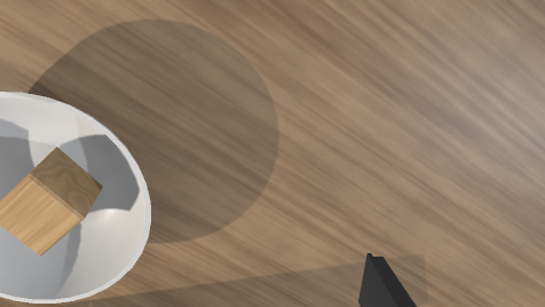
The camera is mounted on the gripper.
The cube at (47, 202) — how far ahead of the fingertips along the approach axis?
3.3 inches
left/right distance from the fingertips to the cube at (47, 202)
Left by 3.0 inches
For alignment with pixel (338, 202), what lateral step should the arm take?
Right by 3.6 inches
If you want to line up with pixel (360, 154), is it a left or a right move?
Right
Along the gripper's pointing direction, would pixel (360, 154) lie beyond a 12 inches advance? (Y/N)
N
